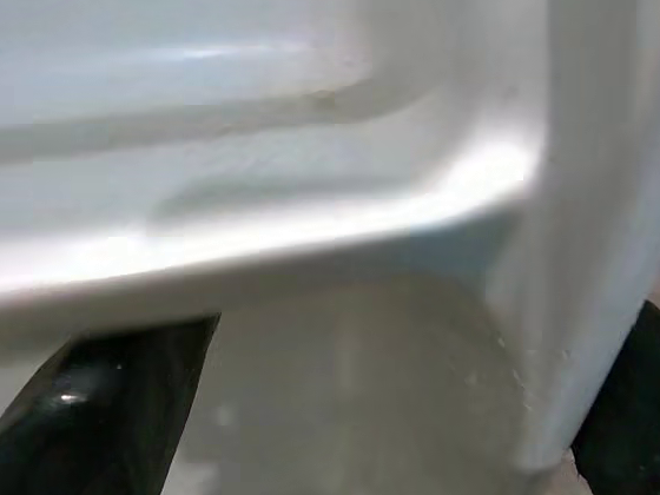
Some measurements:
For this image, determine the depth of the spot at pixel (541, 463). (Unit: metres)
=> Around 0.071 m
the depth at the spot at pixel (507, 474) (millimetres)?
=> Around 80 mm
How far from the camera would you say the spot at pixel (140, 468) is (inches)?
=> Around 2.6 in
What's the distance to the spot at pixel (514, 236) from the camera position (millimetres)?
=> Around 63 mm
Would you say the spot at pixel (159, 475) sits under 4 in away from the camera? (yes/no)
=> Yes
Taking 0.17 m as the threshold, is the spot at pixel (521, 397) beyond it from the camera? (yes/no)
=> No
